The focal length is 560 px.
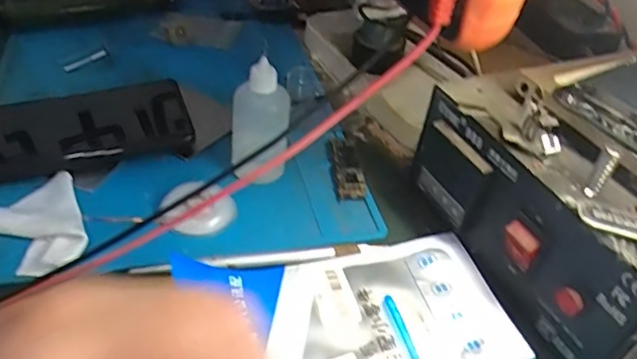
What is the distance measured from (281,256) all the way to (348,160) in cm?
9.7

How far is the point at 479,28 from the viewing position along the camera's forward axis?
24.7 centimetres

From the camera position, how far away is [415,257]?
325mm

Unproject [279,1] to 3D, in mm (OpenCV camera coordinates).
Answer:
(-36, -167, 524)

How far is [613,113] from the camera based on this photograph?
26.7cm

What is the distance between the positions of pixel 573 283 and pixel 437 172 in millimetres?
99

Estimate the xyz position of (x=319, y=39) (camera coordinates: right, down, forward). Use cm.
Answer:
(0.1, -12.4, 49.4)

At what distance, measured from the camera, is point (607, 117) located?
26.7 cm

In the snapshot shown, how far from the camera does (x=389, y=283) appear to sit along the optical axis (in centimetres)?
31.0

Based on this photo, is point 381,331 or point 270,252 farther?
point 270,252

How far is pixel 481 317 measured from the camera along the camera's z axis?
0.30 meters

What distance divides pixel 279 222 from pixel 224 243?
0.04 m

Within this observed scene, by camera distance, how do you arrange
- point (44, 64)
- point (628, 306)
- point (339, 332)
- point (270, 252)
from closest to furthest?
point (628, 306), point (339, 332), point (270, 252), point (44, 64)

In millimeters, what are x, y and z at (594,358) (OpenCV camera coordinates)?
(129, 84, 261)

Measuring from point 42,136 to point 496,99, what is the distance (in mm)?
329

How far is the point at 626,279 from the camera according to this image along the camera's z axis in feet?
0.77

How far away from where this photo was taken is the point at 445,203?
0.32 metres

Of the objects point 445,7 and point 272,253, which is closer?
point 445,7

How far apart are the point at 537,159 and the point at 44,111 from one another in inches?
12.93

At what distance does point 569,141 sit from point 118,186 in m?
0.26

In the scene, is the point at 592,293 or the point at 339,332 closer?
the point at 592,293

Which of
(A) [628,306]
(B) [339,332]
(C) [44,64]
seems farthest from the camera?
(C) [44,64]

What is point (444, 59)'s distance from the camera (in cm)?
48.0
